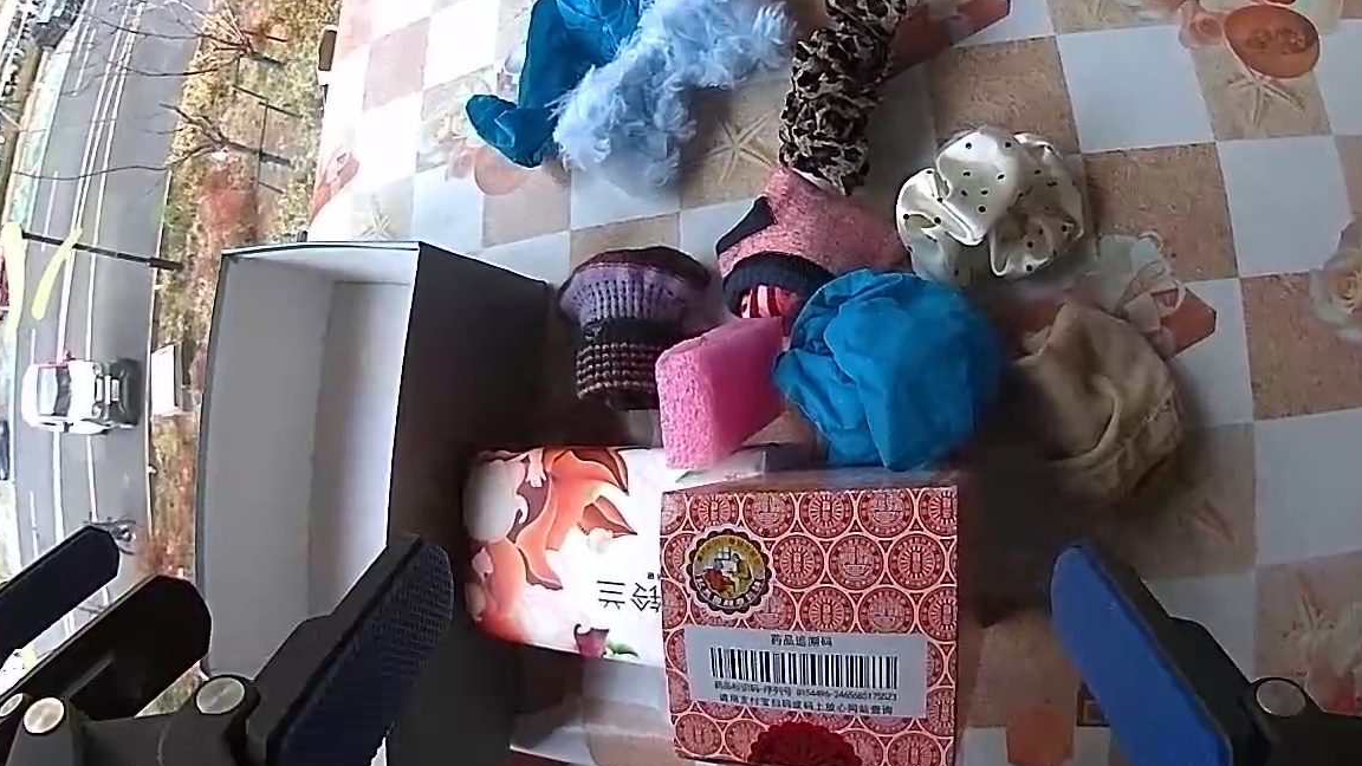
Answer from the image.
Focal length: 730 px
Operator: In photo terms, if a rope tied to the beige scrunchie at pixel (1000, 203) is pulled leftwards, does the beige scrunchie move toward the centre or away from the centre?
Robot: toward the centre
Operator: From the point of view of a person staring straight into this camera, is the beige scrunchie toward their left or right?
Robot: left
